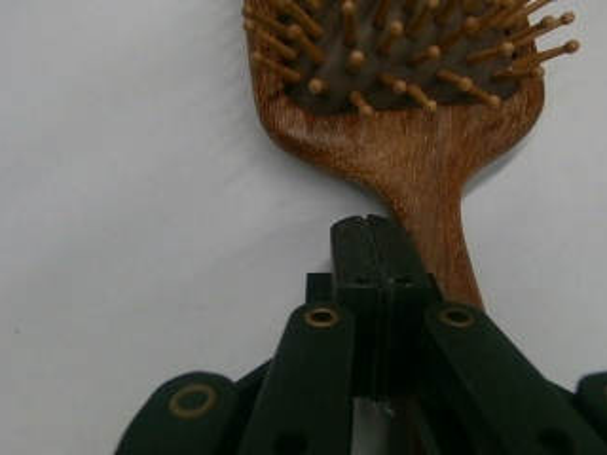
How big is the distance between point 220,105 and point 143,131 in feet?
0.078

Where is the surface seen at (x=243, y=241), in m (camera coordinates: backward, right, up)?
(-0.112, -0.016, -0.004)

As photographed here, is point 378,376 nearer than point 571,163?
Yes

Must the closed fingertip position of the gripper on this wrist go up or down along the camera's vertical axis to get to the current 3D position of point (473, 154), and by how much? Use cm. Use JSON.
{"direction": "up", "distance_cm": 2.4}

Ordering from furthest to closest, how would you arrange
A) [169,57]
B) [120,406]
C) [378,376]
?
[169,57] > [120,406] > [378,376]

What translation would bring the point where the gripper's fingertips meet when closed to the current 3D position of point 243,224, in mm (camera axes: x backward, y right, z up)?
(-2, -32, 7)

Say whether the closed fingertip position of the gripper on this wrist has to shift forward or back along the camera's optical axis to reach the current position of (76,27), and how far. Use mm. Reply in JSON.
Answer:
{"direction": "forward", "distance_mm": 19}

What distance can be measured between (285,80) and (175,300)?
62 mm

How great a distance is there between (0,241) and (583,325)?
15.8cm

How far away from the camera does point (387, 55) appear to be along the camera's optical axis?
9.4 centimetres

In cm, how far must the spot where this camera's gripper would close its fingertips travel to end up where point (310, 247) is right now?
1.4

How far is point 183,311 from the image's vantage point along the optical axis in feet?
0.351

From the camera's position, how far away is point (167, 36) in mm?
130

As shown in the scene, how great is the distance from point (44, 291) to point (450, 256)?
0.102 meters

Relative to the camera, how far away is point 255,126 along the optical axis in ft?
0.400

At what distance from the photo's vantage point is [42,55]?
12.8 cm

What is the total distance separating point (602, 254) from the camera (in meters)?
0.113

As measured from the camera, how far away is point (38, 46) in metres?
0.129

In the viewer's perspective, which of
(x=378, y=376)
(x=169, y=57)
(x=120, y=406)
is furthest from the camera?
(x=169, y=57)

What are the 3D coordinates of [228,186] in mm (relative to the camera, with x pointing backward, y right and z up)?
(-117, -21, 11)

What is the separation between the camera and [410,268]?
7.8cm

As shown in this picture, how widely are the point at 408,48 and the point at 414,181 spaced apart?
31 mm

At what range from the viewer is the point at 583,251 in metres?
0.113

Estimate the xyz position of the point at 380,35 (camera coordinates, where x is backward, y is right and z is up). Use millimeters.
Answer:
(-94, 18, 45)

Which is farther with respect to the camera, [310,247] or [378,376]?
[310,247]

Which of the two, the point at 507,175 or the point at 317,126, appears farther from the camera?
the point at 507,175

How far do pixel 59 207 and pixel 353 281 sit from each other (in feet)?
0.284
